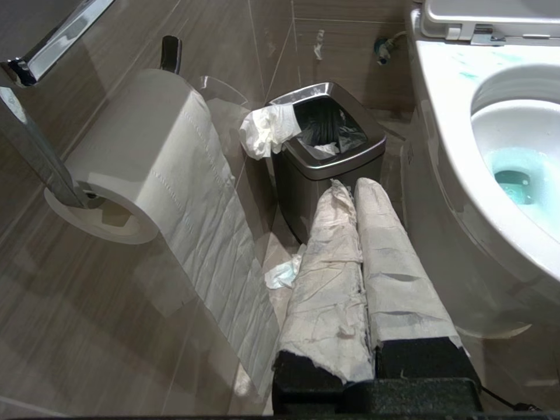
Estimate how far the toilet-paper roll at pixel 134,157 lies from the spot at 501,101 in the physical scene. [metres] Reply in plain English. -> About 0.623 meters.
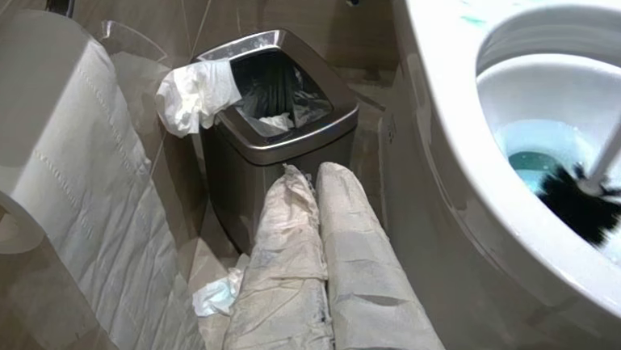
Estimate how far the toilet brush at pixel 589,207 lies from the toilet bowl at pixel 456,183 in the physical scene. [metres] Reply in plain English. -> About 0.270 meters.
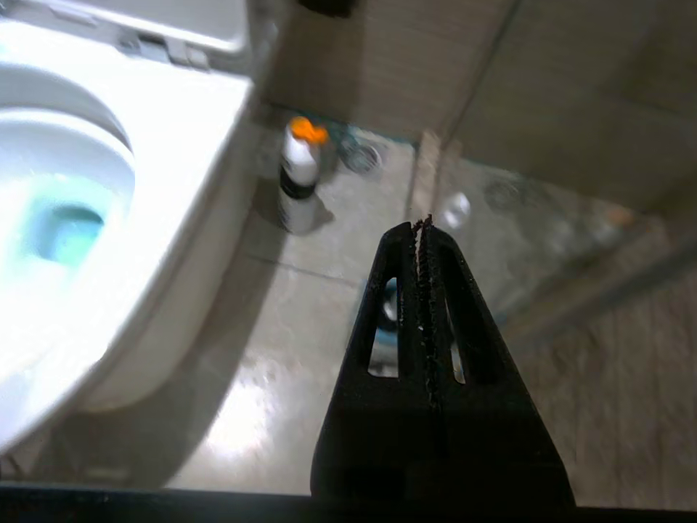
Estimate how far the spot at 587,467 lies from the orange cap at pixel 303,130 in the physical scene. [metres] Reply in plain English. -> About 0.735 meters.
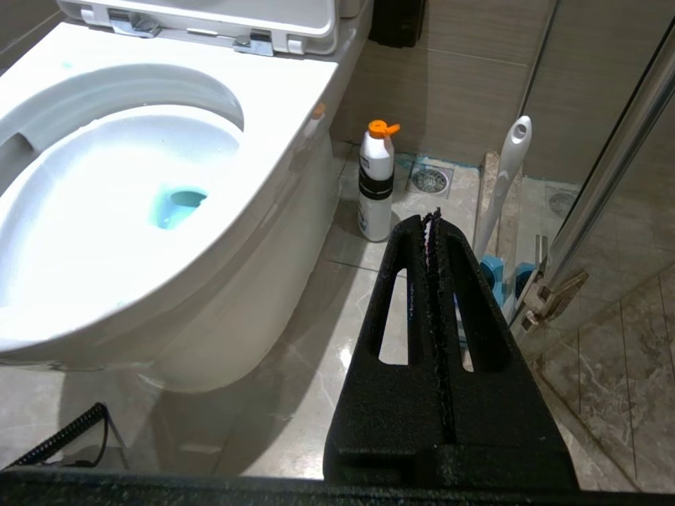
Estimate how far the bowl at pixel 266,190 lies from the spot at 274,264 in the physical scene. [metres] Reply in plain English. -> About 0.272 meters.
